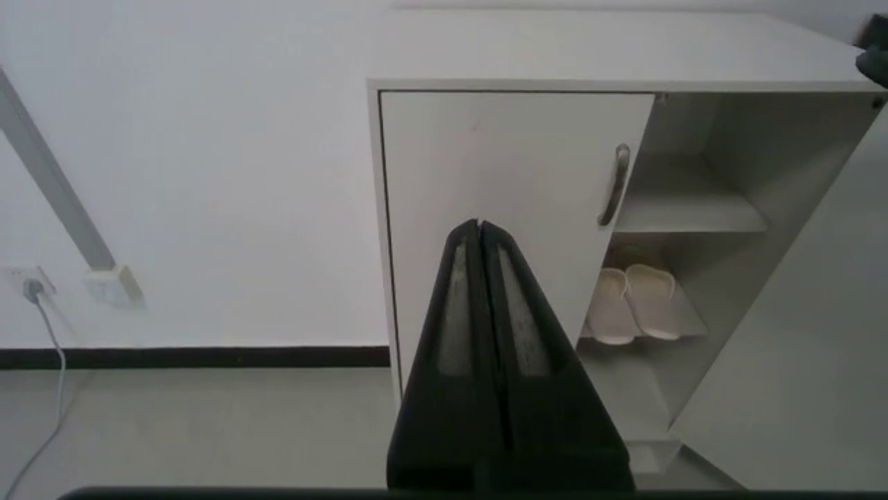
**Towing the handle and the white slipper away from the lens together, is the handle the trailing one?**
Yes

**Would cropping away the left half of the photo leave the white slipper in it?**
Yes

